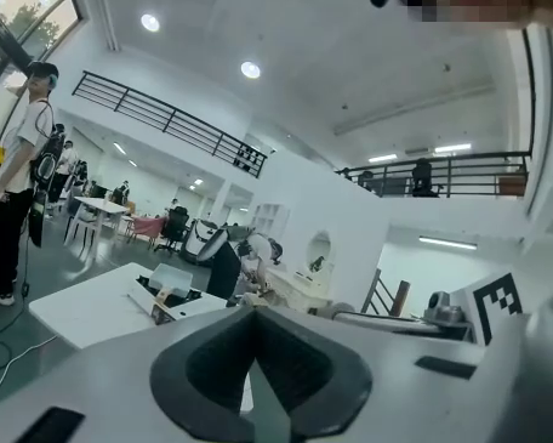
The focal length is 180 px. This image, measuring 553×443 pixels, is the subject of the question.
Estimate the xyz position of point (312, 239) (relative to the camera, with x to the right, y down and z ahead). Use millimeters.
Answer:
(551, 279, 2817)

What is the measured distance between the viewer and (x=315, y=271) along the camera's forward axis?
8.288ft

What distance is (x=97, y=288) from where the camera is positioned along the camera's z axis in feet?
1.623

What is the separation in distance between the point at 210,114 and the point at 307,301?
5.181 m

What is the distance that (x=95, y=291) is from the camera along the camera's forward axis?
46.9cm

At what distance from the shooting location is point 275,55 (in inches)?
144.00

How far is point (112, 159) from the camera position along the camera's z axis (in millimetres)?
4240

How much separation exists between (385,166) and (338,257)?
2998 millimetres

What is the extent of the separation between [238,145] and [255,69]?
2.155 metres

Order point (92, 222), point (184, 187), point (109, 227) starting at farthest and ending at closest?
point (184, 187) → point (109, 227) → point (92, 222)

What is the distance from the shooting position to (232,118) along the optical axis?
4924 mm

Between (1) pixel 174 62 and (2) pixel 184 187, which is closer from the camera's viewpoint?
(1) pixel 174 62

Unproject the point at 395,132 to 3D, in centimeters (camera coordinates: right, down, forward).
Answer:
(387.1, -276.4, 510.5)

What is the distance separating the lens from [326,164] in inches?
276.46

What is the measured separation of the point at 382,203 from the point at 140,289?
2.498m

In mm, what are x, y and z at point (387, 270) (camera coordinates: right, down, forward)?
(2471, 1064, 3779)

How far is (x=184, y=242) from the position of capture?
3.936 meters

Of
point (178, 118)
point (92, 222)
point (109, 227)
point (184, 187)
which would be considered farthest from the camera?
point (184, 187)

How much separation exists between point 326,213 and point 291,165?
1790 mm

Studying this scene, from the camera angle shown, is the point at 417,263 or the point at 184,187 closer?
the point at 417,263

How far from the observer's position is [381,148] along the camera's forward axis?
19.721ft

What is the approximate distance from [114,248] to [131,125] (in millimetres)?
3117

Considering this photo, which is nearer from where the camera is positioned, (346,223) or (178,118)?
(346,223)
